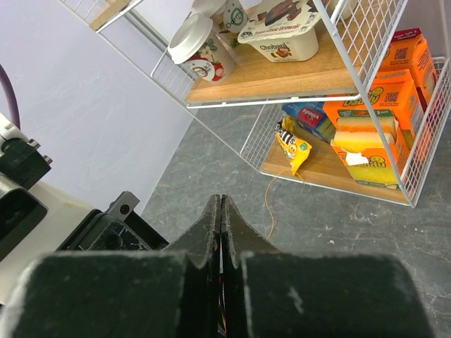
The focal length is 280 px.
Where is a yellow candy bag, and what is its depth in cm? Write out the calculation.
Location: (297, 148)
Edges: (282, 149), (304, 140)
Size in pixels = √((304 − 282)² + (149 − 140)²) = 24 px
True size ≈ 4.8 cm
Depth = focal length × true size ÷ size in pixels = 280 × 4.8 ÷ 24 = 56.0 cm
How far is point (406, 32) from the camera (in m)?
0.340
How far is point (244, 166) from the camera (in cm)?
66.1
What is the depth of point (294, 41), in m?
0.267
